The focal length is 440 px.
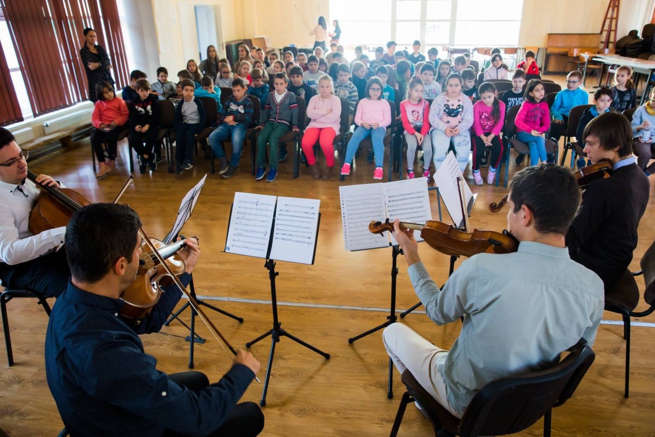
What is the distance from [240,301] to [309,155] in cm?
234

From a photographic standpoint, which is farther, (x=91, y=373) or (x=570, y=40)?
(x=570, y=40)

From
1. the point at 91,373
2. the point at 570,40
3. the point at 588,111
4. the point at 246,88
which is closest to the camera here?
the point at 91,373

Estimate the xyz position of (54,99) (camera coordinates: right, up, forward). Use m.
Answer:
(-3.79, 1.65, 6.06)

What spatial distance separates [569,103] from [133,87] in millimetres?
5103

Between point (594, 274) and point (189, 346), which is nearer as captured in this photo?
point (594, 274)

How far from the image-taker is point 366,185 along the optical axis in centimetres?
206

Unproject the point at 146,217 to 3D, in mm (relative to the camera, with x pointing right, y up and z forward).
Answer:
(-1605, 5, 3863)

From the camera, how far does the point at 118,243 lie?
3.80 ft

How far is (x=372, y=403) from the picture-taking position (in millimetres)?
2045

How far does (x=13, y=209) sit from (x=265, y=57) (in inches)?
390

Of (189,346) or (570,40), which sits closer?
(189,346)

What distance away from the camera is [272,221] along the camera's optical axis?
2.01 metres

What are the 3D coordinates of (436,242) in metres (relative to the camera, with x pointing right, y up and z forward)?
(0.43, -0.10, 1.72)

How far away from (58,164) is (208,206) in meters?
2.48

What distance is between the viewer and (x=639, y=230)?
3.53m

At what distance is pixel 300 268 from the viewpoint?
10.3ft

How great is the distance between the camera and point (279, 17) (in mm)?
12075

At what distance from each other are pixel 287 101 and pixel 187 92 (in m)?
1.13

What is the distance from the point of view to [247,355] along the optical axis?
1286 millimetres

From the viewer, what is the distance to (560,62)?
38.4 ft

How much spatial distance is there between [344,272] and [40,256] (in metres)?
1.81

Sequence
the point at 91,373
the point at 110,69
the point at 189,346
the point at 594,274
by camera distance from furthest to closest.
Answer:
the point at 110,69 > the point at 189,346 > the point at 594,274 > the point at 91,373
